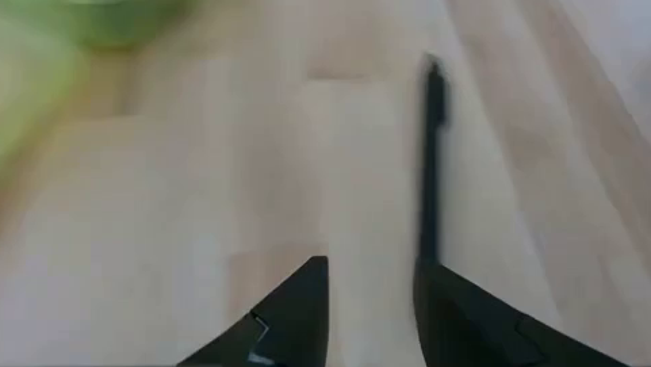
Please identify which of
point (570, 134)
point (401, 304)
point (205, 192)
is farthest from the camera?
point (570, 134)

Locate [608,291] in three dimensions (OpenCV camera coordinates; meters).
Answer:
(0.121, 0.046, 0.182)

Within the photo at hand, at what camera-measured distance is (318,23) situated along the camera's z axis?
26.2 cm

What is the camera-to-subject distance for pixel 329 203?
0.658 ft

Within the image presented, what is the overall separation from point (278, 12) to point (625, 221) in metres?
0.22

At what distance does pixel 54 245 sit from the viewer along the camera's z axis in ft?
0.62

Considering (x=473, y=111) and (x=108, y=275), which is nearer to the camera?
(x=108, y=275)

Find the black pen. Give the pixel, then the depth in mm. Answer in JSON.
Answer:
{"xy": [429, 167], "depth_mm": 207}

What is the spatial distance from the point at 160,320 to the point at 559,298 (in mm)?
164

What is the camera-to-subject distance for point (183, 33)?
0.838 feet

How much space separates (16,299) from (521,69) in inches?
10.61

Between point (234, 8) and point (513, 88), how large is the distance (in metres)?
0.17

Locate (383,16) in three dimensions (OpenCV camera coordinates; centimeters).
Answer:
(3.5, -10.0, 26.6)

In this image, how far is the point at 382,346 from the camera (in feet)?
0.55

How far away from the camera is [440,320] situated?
0.08 meters

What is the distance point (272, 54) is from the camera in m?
0.25

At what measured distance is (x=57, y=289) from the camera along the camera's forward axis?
17.8cm

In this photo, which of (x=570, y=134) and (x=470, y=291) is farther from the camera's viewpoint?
(x=570, y=134)
